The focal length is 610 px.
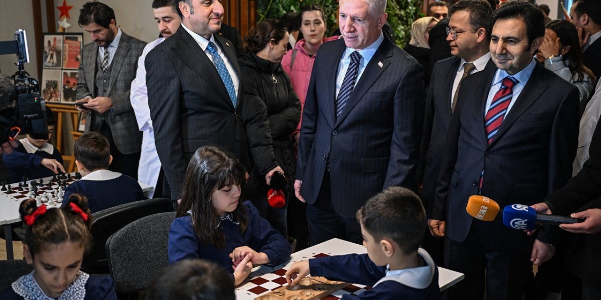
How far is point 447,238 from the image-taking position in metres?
2.84

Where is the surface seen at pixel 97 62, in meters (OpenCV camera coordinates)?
(-1.53, -0.66, 4.57)

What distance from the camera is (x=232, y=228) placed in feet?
8.05

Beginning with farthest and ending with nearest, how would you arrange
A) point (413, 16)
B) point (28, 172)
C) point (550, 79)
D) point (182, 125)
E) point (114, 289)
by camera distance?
1. point (413, 16)
2. point (28, 172)
3. point (182, 125)
4. point (550, 79)
5. point (114, 289)

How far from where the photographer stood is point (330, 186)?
2932 mm

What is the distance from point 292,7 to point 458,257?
4.11 meters

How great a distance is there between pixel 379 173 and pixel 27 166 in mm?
2664

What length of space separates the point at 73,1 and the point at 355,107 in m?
5.05

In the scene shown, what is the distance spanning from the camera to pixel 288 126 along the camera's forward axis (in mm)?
4062

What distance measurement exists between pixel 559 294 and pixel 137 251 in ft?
9.23

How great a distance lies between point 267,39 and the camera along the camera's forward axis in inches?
160

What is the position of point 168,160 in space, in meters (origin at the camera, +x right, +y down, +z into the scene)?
(-0.66, 0.05, 3.01)

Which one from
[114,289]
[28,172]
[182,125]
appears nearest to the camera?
[114,289]

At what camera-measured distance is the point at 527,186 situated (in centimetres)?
260

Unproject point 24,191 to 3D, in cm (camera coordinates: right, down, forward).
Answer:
(-168, 26, 369)

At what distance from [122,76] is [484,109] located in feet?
9.17

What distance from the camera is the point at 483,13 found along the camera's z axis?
3318 mm

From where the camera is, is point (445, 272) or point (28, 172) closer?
point (445, 272)

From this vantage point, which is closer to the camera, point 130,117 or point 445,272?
point 445,272

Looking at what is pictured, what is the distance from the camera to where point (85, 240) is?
82.7 inches

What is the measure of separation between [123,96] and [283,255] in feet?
8.09

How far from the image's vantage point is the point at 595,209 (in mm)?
2361

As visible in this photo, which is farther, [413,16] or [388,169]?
[413,16]
